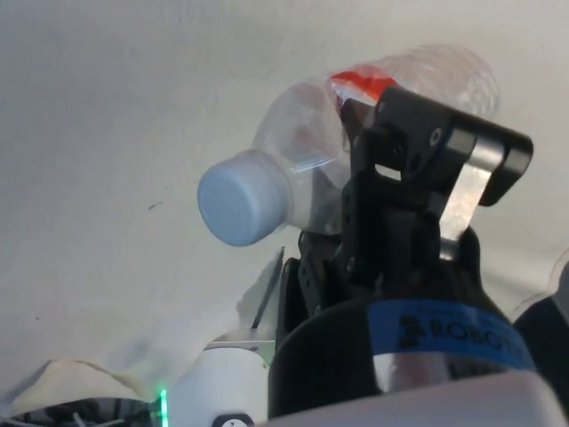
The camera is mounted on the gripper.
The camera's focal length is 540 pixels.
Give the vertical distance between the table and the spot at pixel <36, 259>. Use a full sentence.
Measured up from the table, the spot at pixel <36, 259> is at 0.0 cm.

